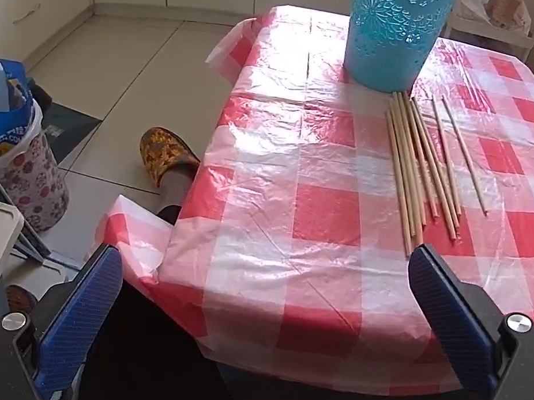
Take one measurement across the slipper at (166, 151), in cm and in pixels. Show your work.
Actual span ≈ 11.6 cm
Endpoints: (143, 163), (185, 142)
Apparent span = √((185 − 143)² + (163 − 142)²) = 47 px
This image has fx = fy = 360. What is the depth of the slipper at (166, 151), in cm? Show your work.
Depth = focal length × actual span ÷ apparent span = 360 × 11.6 ÷ 47 = 88.9 cm
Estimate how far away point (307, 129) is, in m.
0.362
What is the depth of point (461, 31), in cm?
90.5
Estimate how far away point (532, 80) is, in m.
0.493
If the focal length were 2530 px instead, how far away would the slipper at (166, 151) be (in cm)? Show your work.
Depth = focal length × actual span ÷ apparent span = 2530 × 11.6 ÷ 47 = 624.4 cm
